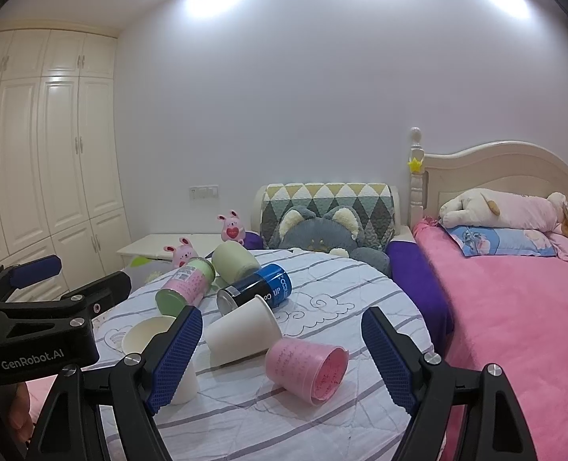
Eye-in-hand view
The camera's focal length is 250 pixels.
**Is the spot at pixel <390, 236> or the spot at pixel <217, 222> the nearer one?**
spot at pixel <390, 236>

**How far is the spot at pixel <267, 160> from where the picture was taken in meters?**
1.37

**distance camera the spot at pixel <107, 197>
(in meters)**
1.68

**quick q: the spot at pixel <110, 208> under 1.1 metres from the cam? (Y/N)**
N.

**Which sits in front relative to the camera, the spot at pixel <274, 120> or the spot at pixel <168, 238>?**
spot at pixel <274, 120>

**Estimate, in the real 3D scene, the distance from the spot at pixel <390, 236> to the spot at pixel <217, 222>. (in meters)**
1.08

